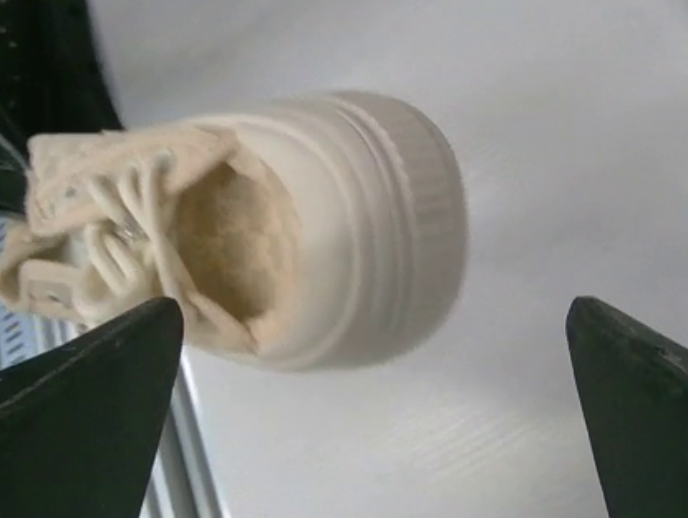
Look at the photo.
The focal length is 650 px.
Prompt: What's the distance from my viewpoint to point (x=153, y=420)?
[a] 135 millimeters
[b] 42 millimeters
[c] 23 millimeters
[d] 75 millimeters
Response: a

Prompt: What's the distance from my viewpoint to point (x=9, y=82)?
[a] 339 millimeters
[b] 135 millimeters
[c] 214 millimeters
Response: a

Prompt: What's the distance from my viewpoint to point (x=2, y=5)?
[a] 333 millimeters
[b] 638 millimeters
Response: a

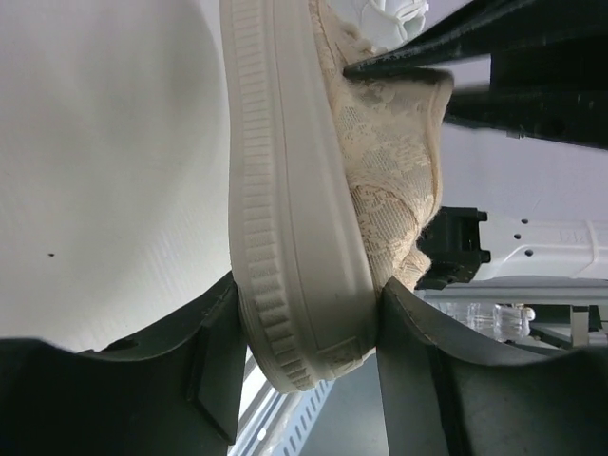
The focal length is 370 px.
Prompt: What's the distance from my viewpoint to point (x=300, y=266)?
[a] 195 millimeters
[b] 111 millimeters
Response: b

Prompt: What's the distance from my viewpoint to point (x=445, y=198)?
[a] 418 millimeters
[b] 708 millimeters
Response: b

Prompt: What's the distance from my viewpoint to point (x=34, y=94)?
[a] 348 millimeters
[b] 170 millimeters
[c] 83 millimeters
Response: b

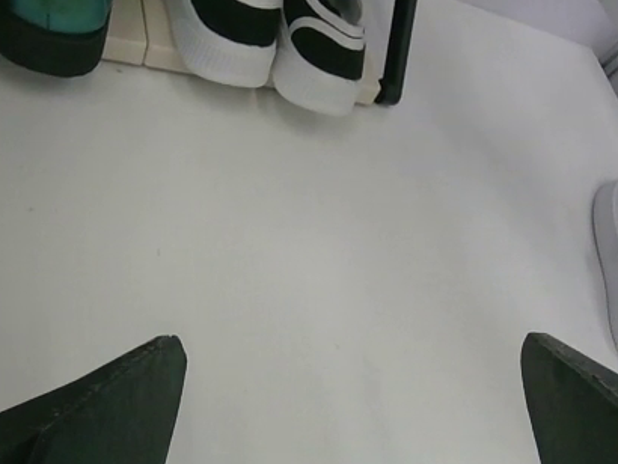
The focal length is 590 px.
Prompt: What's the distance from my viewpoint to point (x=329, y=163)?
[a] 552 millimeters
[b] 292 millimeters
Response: a

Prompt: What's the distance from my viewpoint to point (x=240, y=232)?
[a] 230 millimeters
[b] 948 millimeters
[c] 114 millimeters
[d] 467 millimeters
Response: d

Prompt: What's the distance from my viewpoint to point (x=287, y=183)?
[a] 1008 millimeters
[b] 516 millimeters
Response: b

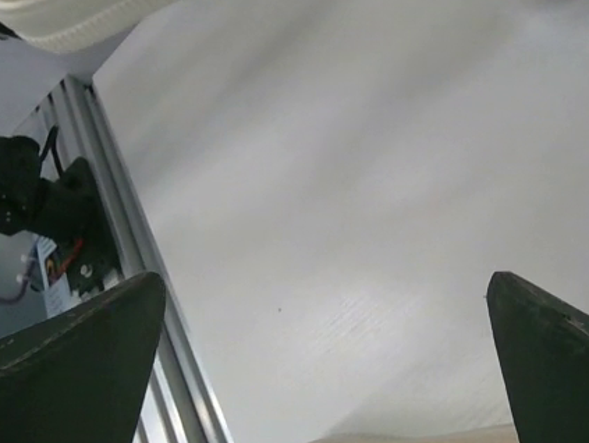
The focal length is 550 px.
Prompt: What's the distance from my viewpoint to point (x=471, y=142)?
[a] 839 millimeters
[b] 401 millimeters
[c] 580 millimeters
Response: b

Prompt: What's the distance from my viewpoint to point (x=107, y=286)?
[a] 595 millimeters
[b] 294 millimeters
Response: a

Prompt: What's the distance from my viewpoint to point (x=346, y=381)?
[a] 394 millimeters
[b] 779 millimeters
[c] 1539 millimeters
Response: a

